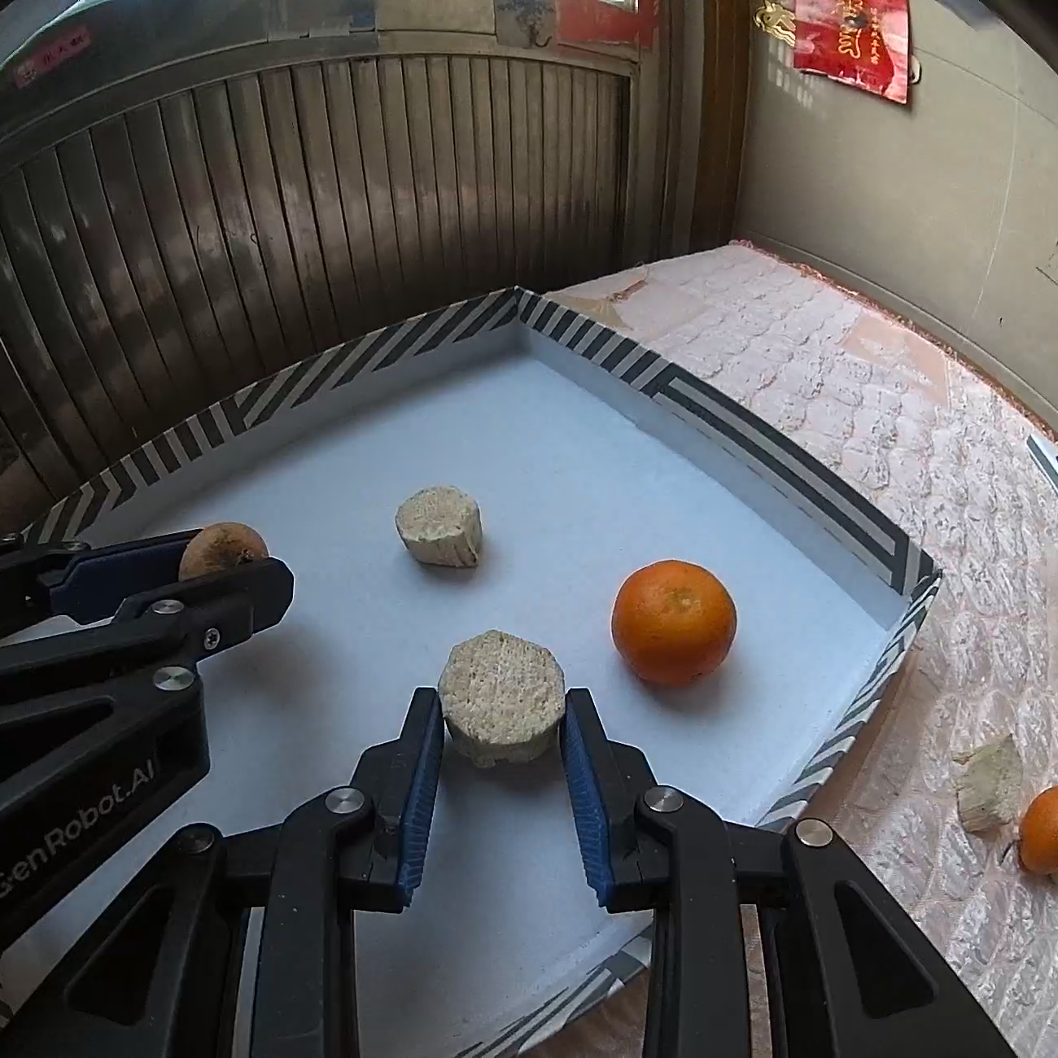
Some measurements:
Jaw opening for the pale chunk? Report lengths in centimeters. A rough figure will do. Spell it out. Three centimetres
Of the two, the pink patterned cloth and the pale chunk, which is closest to the camera? The pale chunk
Measure how far the dark slatted metal shutter near [262, 212] and the pale chunk near [500, 707] are from each other. Report lengths in centimeters. A rough figure will do. Spell it out. Thirty-three centimetres
